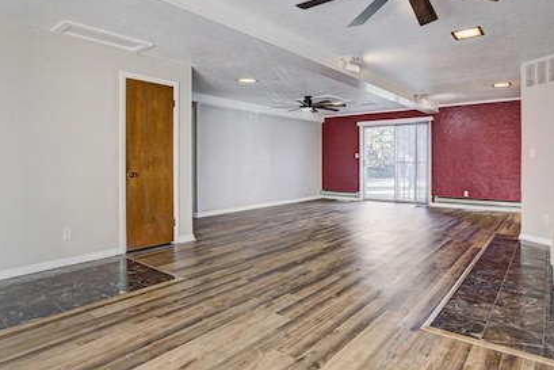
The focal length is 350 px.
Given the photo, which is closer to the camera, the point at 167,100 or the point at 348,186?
the point at 167,100

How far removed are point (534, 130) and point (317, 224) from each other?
3.72m

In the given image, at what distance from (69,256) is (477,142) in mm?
8262

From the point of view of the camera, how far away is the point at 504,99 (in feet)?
24.4

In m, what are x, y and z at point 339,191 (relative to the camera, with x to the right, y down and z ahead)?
(1.92, 0.17, 10.49)

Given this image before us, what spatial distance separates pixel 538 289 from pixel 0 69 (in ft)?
18.2

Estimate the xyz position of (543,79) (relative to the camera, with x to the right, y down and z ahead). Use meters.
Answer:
(3.71, -1.47, 4.52)

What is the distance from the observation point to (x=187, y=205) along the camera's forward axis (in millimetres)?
5256

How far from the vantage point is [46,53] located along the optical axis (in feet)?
12.6

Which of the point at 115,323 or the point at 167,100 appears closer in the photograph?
the point at 115,323

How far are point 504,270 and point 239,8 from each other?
3.82 metres

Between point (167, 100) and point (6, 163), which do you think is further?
point (167, 100)

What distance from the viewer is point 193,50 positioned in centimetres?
435

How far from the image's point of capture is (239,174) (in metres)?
8.44

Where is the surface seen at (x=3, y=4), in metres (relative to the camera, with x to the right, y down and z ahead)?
(-2.46, -1.64, 3.23)

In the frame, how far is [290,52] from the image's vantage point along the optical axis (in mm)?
3901

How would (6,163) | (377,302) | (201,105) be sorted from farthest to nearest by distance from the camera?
1. (201,105)
2. (6,163)
3. (377,302)

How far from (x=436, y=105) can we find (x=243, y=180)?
5.10 metres

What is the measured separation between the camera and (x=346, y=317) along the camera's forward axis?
268 centimetres

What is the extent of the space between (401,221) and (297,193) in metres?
3.92

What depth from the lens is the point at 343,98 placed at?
7.40m

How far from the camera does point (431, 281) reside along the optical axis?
3.41m

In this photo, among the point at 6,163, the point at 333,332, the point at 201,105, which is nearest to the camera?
the point at 333,332
